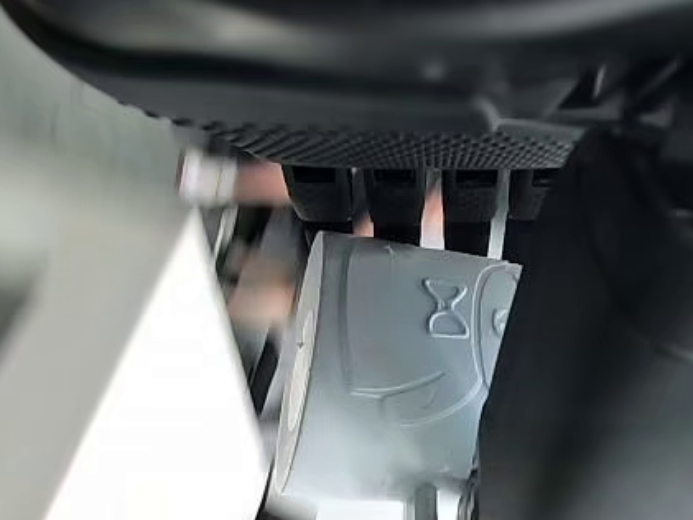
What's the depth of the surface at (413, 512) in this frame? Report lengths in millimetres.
Somewhere near 100 millimetres.

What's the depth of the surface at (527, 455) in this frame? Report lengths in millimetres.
Somewhere near 57 millimetres.

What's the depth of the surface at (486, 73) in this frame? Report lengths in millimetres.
Somewhere near 49 millimetres.

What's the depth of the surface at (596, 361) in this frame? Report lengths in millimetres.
Somewhere near 47 millimetres.

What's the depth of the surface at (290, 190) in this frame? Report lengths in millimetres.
Somewhere near 131 millimetres.

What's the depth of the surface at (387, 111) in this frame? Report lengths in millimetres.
Somewhere near 57 millimetres.

